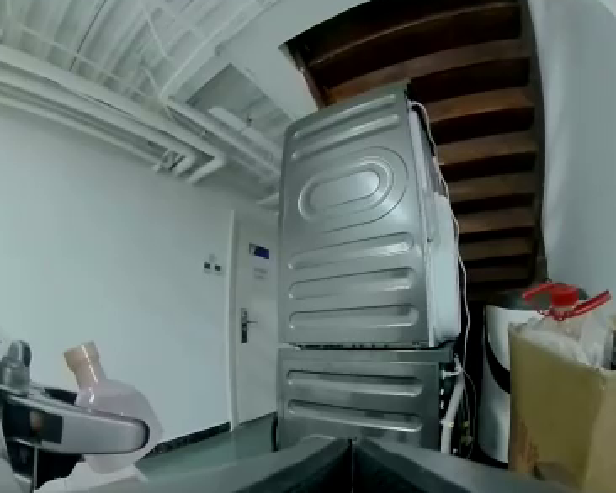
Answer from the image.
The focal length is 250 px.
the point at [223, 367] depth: 6.8 feet
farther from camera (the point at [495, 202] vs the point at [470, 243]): the point at [470, 243]
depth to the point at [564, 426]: 0.6 feet
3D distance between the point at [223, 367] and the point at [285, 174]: 6.1 feet
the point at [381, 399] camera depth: 1.7 feet
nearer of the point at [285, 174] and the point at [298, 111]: the point at [285, 174]
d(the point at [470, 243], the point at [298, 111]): 5.2 feet
